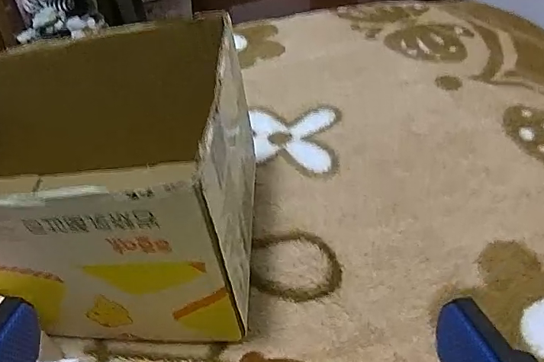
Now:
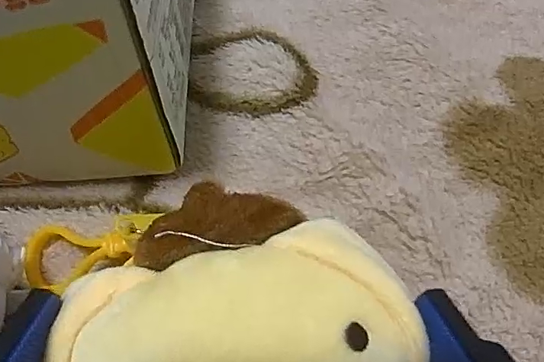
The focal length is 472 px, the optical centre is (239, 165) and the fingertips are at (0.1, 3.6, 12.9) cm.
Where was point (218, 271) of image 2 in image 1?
out of view
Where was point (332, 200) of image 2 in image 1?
[346, 361]
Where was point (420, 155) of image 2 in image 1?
[412, 327]
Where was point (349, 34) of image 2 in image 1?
[369, 231]
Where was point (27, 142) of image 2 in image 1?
[139, 318]
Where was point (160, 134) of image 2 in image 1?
[233, 320]
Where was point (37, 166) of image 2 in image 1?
[143, 331]
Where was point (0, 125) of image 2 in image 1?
[122, 307]
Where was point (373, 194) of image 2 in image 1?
[375, 357]
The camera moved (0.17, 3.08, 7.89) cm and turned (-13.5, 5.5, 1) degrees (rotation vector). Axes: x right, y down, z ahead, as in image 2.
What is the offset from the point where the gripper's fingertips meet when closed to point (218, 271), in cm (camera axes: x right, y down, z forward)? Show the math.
Same point in image 1: out of view, so can't triangulate
Estimated depth ≈ 8.9 cm
Right of the camera = (x - centre x) * depth / focal length = (218 - 239) * 8.9 / 472 = -0.4 cm
Down from the camera = (y - centre y) * depth / focal length = (271 - 165) * 8.9 / 472 = 2.0 cm
From the fingertips = (right, down, depth) - fingertips = (-0.4, 2.0, 8.9) - (0.1, 3.6, 12.9) = (-0.5, -1.6, -4.0) cm
Between the fingers? no
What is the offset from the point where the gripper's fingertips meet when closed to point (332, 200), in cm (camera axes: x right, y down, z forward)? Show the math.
Same point in image 1: (346, 361)
Lens distortion: too large to triangulate
Estimated depth ≈ 15.0 cm
Right of the camera = (x - centre x) * depth / focal length = (332 - 239) * 15.0 / 472 = 3.0 cm
Down from the camera = (y - centre y) * depth / focal length = (200 - 165) * 15.0 / 472 = 1.1 cm
From the fingertips = (right, down, depth) - fingertips = (3.0, 1.1, 15.0) - (0.1, 3.6, 12.9) = (2.9, -2.5, 2.1) cm
Between the fingers? no
